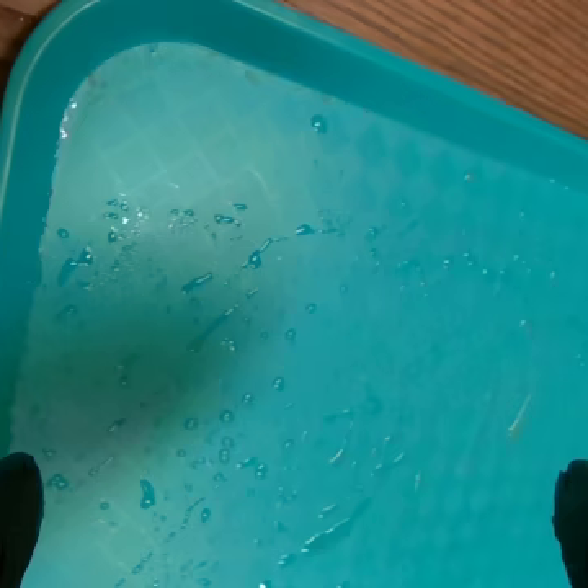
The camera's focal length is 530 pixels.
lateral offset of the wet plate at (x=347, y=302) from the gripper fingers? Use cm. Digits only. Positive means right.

1.8

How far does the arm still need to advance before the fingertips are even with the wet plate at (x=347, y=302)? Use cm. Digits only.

10.8

